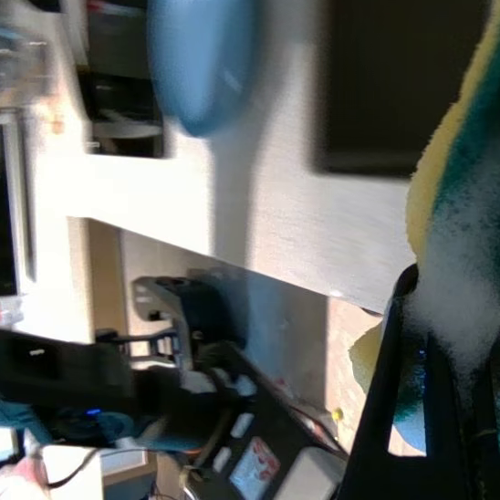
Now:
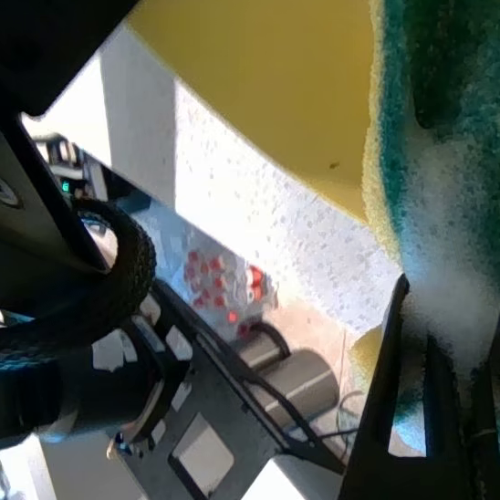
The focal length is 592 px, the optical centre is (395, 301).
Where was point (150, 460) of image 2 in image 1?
[213, 482]
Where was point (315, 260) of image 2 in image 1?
[332, 261]
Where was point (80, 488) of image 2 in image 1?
out of view
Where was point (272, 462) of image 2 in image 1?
[305, 454]
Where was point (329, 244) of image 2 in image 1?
[340, 246]
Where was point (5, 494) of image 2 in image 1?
out of view
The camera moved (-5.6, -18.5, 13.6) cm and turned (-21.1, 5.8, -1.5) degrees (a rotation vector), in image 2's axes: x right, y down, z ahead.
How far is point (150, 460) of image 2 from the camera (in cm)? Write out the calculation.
Same point in image 1: (213, 482)
Lens distortion: small
With the camera's turn undone = (213, 482) rotated by (21.1, -5.8, 1.5) degrees = (152, 255)
Parallax in y = 255 - 460 = -205 px
Pixels from centre = 255 - 301 = -46 px
Depth = (focal length * move down - pixels from centre * move ahead) / parallax = (592 * (-18.5) - (-46) * 13.6) / (-205) = (-10952 - (-625.6)) / (-205) = -10326.4 / (-205) = 50.4 cm
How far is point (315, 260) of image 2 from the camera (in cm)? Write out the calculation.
Same point in image 1: (332, 261)
Lens distortion: small
With the camera's turn undone = (332, 261) rotated by (21.1, -5.8, 1.5) degrees = (264, 20)
Parallax in y = 20 - 260 = -240 px
Pixels from centre = 20 - 301 = -281 px
Depth = (focal length * move down - pixels from centre * move ahead) / parallax = (592 * (-18.5) - (-281) * 13.6) / (-240) = (-10952 - (-3821.6)) / (-240) = -7130.4 / (-240) = 29.7 cm
